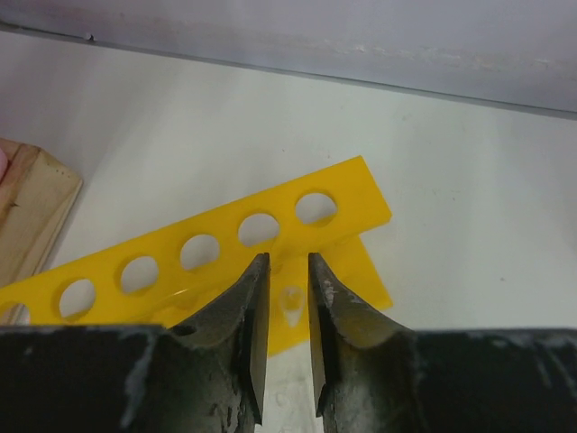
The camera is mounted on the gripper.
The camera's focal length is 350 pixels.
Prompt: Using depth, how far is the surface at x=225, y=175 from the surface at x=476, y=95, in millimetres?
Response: about 242 mm

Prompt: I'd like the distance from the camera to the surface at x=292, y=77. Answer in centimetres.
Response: about 32.4 cm

